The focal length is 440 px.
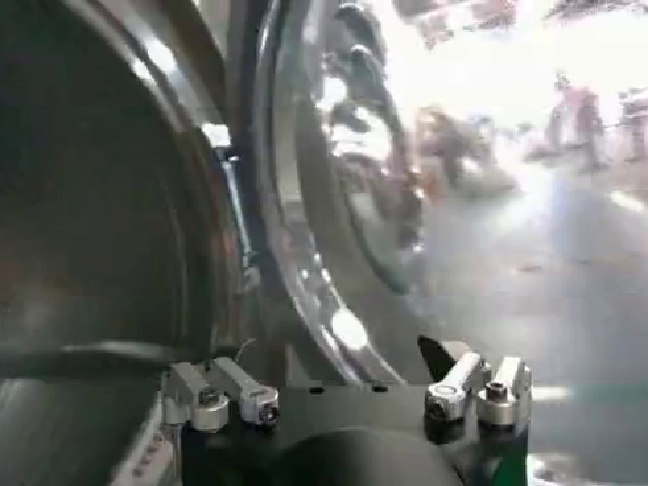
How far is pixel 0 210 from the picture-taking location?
0.731 meters

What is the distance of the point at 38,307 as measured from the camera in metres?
0.760

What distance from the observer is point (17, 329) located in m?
0.761

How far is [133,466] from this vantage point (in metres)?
0.357

